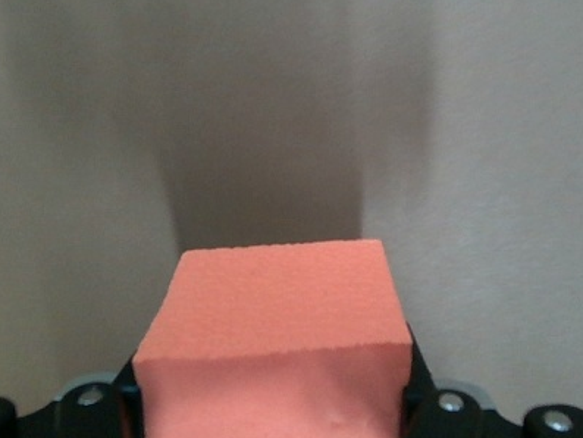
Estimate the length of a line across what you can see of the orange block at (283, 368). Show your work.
Physical span: about 5.7 cm
Edge pixels: (134, 368), (408, 368)
Span in the image = 408 - 134 = 274 px
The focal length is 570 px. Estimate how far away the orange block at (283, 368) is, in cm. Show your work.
Depth = focal length * physical span / span in the image = 570 * 5.7 / 274 = 11.9 cm
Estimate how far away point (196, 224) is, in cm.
20.8
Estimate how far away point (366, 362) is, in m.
0.12
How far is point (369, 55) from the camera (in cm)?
19.0
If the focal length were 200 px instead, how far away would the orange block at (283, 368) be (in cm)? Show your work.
Depth = focal length * physical span / span in the image = 200 * 5.7 / 274 = 4.2 cm
